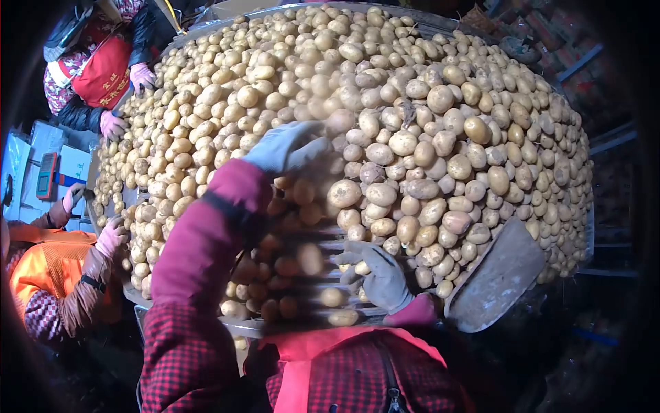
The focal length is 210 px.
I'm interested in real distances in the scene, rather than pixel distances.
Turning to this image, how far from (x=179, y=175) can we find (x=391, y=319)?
1.736ft

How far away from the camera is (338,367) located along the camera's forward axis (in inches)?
6.47

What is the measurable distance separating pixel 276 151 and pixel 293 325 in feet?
1.175

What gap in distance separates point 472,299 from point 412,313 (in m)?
0.218

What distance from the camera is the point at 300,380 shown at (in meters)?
0.145

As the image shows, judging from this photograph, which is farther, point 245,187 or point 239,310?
point 239,310

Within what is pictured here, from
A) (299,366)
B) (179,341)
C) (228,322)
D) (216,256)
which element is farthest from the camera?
(228,322)

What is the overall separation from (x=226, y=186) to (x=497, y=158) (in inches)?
17.12

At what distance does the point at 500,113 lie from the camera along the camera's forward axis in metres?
0.256

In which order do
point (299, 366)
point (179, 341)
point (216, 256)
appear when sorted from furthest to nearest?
point (216, 256)
point (299, 366)
point (179, 341)

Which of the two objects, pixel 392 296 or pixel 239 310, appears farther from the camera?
pixel 239 310

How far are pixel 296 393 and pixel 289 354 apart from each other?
0.247 ft

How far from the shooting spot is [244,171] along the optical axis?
0.268 meters

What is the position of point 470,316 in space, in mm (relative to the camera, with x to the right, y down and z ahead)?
(341, 251, 359)

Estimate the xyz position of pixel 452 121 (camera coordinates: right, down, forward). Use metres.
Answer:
(0.217, -0.148, 0.289)

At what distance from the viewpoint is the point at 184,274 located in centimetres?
20.2

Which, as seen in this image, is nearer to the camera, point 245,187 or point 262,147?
point 245,187

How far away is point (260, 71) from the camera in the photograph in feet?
1.279

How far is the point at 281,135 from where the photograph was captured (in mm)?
321

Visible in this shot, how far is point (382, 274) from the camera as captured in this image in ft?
1.057

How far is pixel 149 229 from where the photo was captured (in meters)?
0.352

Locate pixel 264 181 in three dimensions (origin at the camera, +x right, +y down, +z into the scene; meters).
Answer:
(-0.085, -0.040, 0.290)

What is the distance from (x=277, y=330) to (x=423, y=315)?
295 millimetres
